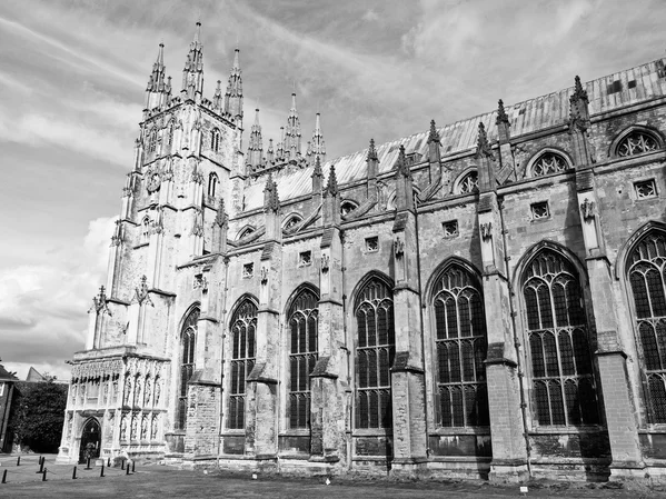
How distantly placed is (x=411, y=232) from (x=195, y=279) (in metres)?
17.3

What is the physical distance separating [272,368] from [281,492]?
10293mm

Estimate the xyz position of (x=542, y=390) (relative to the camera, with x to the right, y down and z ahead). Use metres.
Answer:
(8.54, 5.77, 22.65)

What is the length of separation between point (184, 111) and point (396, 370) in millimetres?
32231

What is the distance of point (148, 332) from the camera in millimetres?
37050

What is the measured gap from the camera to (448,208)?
87.9 feet

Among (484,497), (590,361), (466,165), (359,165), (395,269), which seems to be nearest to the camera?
(484,497)

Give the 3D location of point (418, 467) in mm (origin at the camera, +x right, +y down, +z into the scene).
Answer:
(3617, 9208, 23426)

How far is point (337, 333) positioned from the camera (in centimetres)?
2761

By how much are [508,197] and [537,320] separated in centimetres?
575

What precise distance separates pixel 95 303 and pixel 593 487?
114 feet

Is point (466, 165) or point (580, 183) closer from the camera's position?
point (580, 183)

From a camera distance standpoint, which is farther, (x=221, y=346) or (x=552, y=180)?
(x=221, y=346)

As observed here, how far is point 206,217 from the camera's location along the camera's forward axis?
44.5 metres

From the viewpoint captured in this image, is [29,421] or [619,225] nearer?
[619,225]

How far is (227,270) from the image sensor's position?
34649 mm

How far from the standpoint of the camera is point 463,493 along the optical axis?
18.8 meters

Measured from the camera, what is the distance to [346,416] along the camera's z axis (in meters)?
26.7

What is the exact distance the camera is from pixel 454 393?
24.7 metres

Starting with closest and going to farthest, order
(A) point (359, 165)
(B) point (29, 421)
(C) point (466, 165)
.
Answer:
1. (C) point (466, 165)
2. (A) point (359, 165)
3. (B) point (29, 421)

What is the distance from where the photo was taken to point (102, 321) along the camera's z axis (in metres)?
41.0

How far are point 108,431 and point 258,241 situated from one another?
1499 cm

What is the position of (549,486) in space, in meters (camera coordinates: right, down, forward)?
(8.07, 8.82, 20.65)
